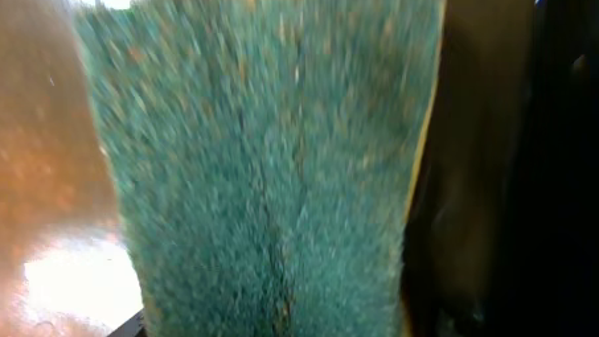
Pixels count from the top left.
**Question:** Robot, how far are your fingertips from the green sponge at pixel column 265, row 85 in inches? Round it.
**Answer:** 2 inches

